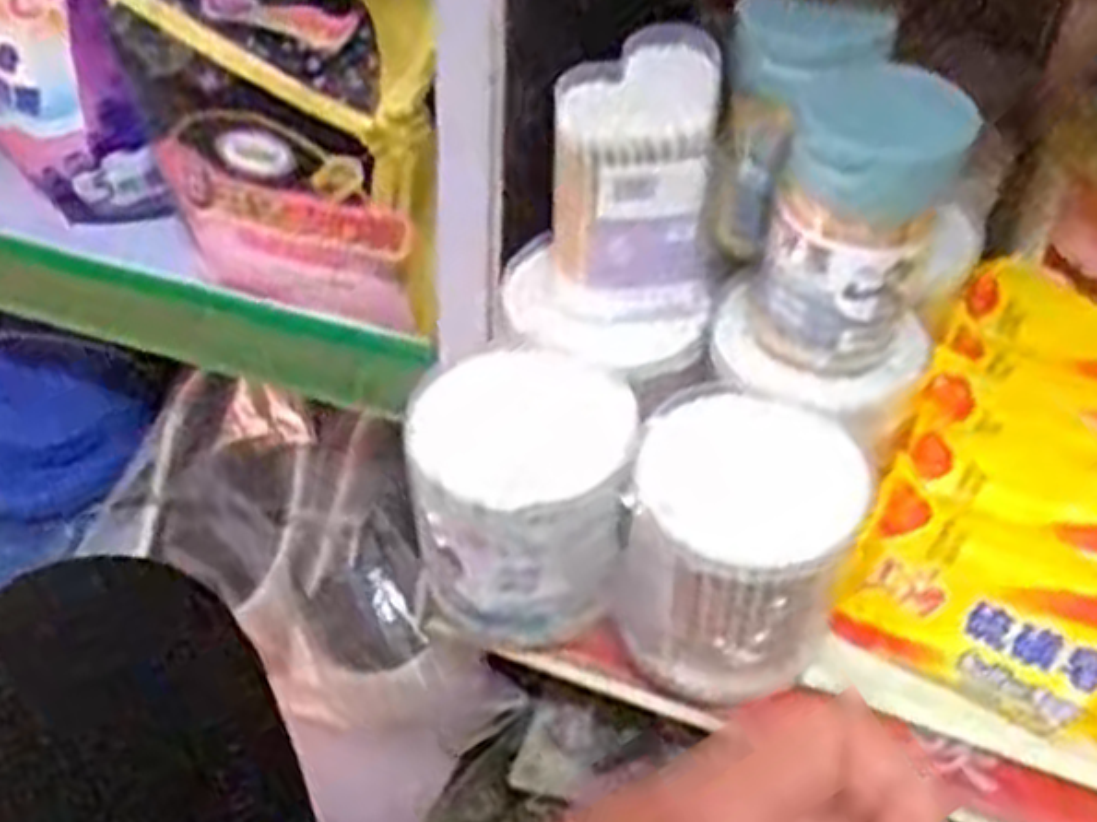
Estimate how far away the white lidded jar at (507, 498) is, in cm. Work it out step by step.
Edges: (521, 347), (521, 650)
Real span ≈ 10.0 cm
Apparent span = 650 - 347 = 303 px
Focal length ≈ 1440 px
Distance = focal length × real span / apparent span = 1440 × 10.0 / 303 = 47.5 cm
